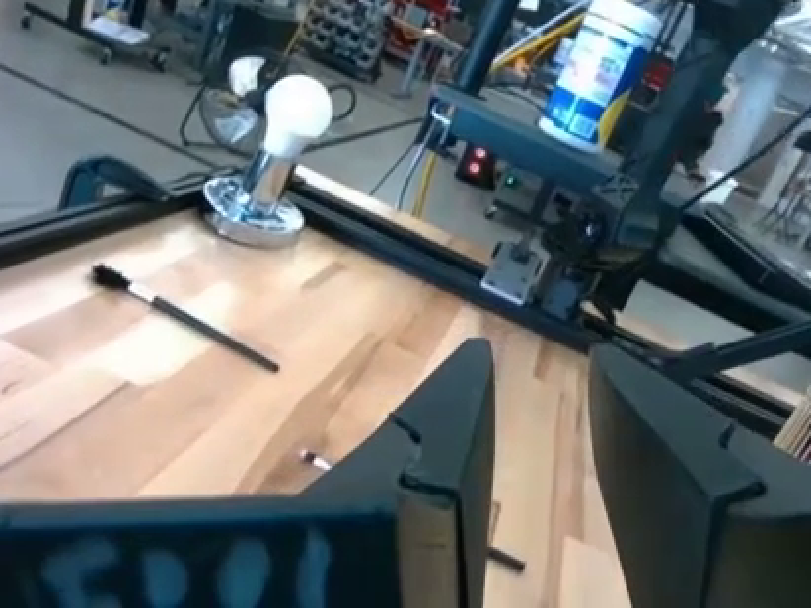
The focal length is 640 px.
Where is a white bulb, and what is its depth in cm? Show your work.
Position in the image: (298, 101)
Edges: (297, 155), (301, 76)
Span in pixels = √((301 − 297)² + (155 − 76)²) = 79 px
Real span ≈ 7.0 cm
Depth = focal length × real span ÷ span in pixels = 640 × 7.0 ÷ 79 = 56.7 cm
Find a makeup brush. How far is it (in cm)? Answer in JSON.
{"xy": [105, 275], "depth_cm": 44.6}
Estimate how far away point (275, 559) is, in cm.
3.6
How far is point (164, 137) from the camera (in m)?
3.027
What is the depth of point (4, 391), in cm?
32.9
